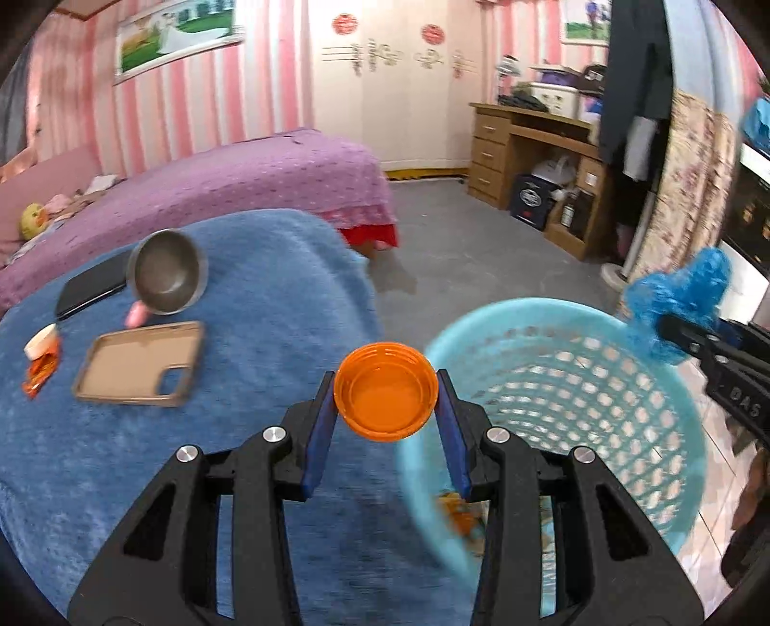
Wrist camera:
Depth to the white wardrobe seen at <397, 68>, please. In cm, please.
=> I'd estimate 181.2cm.
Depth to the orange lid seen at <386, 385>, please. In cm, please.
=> I'd estimate 10.8cm.
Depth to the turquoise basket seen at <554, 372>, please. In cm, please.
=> I'd estimate 26.9cm.
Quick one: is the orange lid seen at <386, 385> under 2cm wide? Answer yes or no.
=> no
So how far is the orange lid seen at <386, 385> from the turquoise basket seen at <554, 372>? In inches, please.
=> Around 9.5in, point to point.
